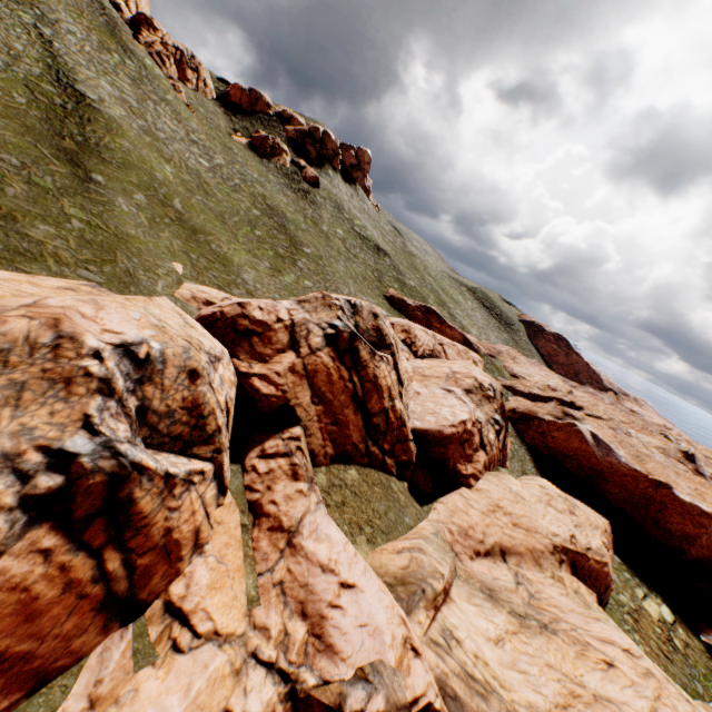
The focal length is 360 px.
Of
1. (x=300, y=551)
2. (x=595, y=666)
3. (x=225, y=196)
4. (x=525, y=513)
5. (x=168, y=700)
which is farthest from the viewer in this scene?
(x=225, y=196)

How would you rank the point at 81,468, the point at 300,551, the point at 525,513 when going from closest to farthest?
the point at 81,468
the point at 300,551
the point at 525,513

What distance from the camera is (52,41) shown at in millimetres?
31250

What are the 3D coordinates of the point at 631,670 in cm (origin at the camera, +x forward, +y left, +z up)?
(1700, -1315, -1501)

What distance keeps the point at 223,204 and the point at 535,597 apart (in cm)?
4214

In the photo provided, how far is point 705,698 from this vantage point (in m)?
27.5

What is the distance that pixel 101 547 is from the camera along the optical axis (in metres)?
10.2

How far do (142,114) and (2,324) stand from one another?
1437 inches

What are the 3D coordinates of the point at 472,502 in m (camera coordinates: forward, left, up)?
(25.66, -8.38, -10.54)

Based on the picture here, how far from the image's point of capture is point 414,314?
50.5 m

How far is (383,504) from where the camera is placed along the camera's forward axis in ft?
71.8

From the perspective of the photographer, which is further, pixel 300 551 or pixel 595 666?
pixel 595 666

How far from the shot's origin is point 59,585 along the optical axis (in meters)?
9.28

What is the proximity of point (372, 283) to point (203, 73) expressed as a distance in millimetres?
42511

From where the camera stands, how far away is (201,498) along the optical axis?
45.6 ft

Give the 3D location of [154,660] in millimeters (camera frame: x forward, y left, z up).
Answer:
(11367, 6447, -9715)

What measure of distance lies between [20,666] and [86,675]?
1.96m

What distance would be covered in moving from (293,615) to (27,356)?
511 inches

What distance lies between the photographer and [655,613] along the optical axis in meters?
32.2

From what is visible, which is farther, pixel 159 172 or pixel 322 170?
pixel 322 170

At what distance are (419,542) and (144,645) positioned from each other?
1307 centimetres

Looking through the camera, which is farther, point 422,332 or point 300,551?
point 422,332

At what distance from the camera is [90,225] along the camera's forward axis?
22188 mm
